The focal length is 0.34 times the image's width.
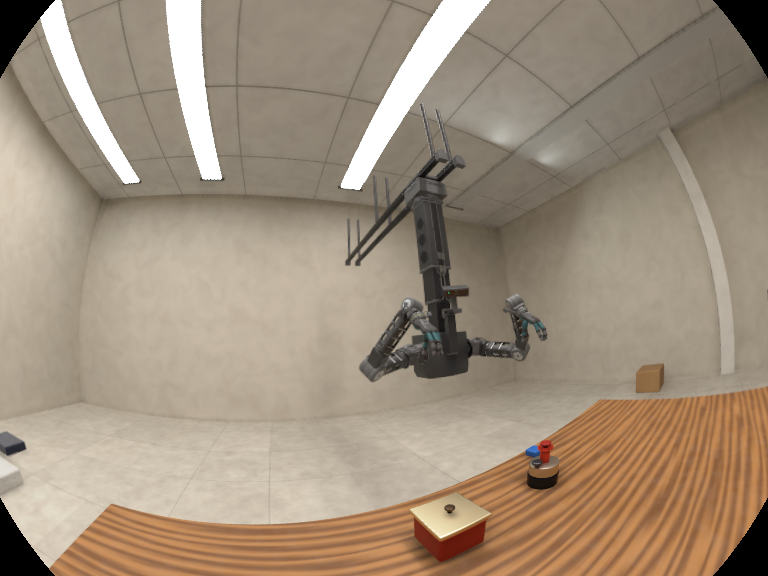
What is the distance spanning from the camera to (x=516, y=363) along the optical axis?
6089mm

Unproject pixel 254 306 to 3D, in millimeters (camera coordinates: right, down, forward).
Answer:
(-2228, 318, 4160)

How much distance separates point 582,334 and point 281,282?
19.949ft

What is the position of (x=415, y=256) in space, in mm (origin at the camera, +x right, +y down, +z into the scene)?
(675, -675, 5596)

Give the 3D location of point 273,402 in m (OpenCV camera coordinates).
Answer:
(-1.877, 1.945, 3.923)

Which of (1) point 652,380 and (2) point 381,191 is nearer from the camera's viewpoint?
(1) point 652,380

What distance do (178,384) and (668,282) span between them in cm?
861.8

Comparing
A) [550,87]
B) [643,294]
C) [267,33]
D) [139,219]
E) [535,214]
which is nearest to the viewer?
[267,33]

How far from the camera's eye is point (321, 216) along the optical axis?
4.979 m

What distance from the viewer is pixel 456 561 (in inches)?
13.45

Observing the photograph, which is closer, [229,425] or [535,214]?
[229,425]

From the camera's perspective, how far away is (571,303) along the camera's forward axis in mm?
4705

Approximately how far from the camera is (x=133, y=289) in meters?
3.262

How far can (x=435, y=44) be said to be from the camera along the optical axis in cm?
186.9

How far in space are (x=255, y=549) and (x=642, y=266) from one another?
584.0 cm

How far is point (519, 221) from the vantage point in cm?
611.1

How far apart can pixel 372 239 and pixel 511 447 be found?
14.361ft

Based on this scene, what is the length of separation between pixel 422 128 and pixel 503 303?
15.767ft

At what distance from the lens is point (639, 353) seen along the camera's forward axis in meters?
3.108

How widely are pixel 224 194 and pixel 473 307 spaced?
5926mm

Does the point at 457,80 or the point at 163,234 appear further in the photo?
the point at 163,234

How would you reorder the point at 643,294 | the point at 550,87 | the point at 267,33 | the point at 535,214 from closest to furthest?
the point at 267,33 < the point at 550,87 < the point at 643,294 < the point at 535,214

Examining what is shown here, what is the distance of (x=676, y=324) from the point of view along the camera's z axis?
2441mm
